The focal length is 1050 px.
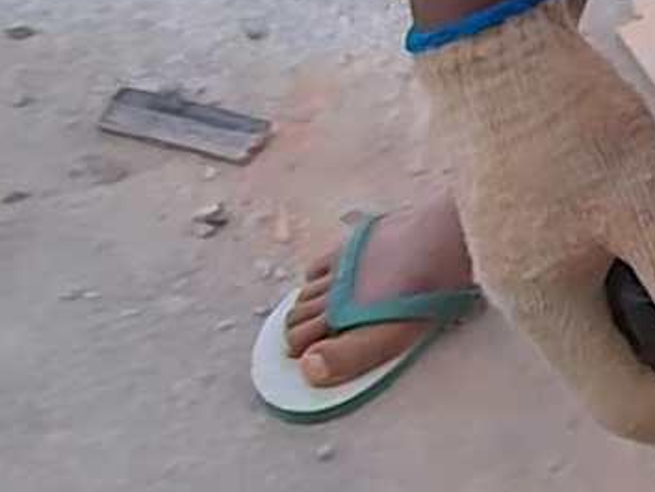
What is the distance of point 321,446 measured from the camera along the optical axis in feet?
2.400

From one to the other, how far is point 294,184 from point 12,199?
235 mm

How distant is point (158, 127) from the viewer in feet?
3.345

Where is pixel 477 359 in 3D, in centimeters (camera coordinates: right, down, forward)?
(10.5, 7.8, 73.7)

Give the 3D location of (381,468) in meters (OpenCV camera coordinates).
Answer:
(0.039, 0.143, 0.719)

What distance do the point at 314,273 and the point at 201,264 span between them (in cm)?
9.9

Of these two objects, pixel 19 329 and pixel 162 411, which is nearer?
pixel 162 411

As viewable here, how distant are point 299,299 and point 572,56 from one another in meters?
0.524

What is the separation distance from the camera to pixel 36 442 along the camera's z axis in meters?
0.797

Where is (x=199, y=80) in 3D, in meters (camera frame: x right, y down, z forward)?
(-0.118, -0.162, 1.062)

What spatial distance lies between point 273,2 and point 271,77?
13.1cm

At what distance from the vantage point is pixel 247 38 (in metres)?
1.105

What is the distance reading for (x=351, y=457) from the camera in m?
0.727

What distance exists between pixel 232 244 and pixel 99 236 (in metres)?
0.112

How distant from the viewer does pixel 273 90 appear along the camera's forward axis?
1040 millimetres

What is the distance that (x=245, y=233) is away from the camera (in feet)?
2.932

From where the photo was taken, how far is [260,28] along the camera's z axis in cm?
111.8

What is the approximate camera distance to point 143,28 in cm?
112.6

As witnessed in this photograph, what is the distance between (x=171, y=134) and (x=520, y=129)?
726 millimetres
